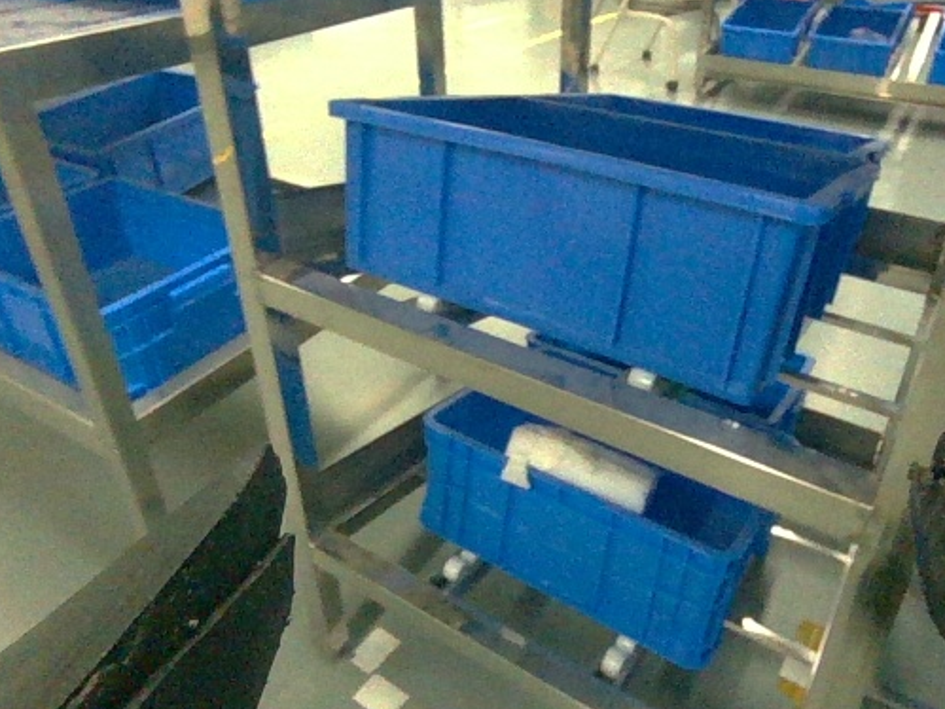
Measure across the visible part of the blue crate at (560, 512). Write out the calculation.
Real size ≈ 40.2 cm
Opposite edges: (429, 451), (734, 594)
Size in the image = √((734 - 429)² + (594 - 451)²) = 337 px
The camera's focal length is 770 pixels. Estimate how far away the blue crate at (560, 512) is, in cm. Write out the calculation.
Depth = focal length · real size / size in the image = 770 · 40.2 / 337 = 91.9 cm
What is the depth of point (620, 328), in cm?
64.5
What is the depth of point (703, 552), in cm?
80.1
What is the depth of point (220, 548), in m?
0.081
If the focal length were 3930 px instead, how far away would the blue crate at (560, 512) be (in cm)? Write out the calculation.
Depth = focal length · real size / size in the image = 3930 · 40.2 / 337 = 468.8 cm
